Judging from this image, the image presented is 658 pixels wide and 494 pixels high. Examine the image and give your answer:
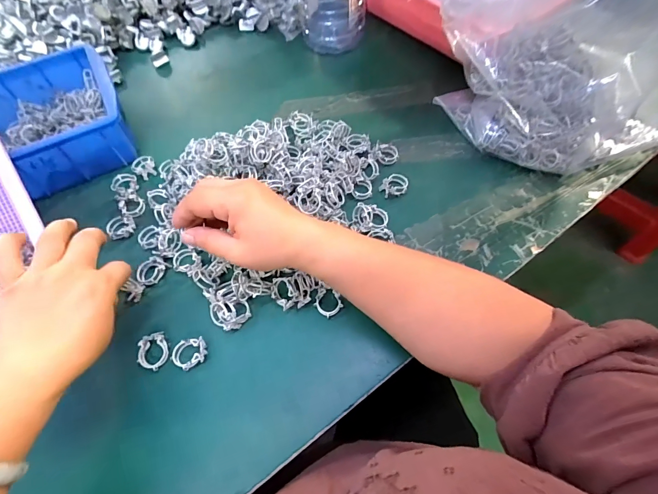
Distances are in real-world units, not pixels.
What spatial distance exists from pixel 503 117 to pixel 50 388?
486 mm

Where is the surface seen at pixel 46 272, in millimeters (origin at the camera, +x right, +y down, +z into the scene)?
(-207, 19, 254)

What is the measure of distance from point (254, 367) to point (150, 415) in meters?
0.096

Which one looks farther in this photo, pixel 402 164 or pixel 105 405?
pixel 402 164

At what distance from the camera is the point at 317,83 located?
0.581m

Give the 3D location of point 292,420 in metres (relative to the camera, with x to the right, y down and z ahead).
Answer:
(-0.031, 0.147, 0.294)

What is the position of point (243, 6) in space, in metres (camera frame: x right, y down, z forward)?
(-0.145, -0.410, 0.590)

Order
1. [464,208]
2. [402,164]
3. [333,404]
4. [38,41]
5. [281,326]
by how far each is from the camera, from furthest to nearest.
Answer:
1. [38,41]
2. [402,164]
3. [464,208]
4. [281,326]
5. [333,404]

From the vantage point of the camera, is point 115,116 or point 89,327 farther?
point 115,116

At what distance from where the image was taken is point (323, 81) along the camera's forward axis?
585mm

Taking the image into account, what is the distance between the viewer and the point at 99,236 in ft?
0.977

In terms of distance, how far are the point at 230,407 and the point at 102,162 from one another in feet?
1.091

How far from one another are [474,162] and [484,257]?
5.21 inches

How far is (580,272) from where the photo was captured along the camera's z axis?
3.540 feet

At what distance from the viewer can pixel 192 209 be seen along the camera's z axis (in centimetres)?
27.0

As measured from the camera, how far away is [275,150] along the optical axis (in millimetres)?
395

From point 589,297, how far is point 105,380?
1.264m

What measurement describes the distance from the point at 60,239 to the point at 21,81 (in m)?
0.340

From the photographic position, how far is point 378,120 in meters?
0.477

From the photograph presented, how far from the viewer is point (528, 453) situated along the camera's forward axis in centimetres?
23.2

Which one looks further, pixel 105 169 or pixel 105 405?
pixel 105 169

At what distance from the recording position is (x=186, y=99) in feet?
1.693

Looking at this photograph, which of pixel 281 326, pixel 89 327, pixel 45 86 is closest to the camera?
pixel 89 327
